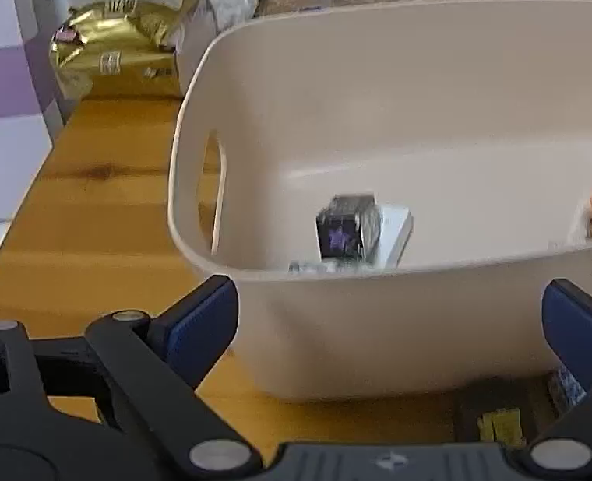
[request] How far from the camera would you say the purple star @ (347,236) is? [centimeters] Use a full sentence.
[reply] Along the camera's viewing axis, the purple star @ (347,236) is 29.1 cm out.
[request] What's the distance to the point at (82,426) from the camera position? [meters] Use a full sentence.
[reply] Measured from the camera, the point at (82,426) is 0.070 m away.
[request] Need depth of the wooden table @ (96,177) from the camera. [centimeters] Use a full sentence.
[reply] From where the picture was taken, the wooden table @ (96,177) is about 43.7 cm away.
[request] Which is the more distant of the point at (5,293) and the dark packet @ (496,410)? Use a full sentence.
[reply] Of the point at (5,293) and the dark packet @ (496,410), the one farther from the camera is the point at (5,293).
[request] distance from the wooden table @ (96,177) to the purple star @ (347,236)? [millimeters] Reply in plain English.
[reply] Straight-line distance, the wooden table @ (96,177) to the purple star @ (347,236): 238 mm.
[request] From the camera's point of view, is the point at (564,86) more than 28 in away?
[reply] Nope.
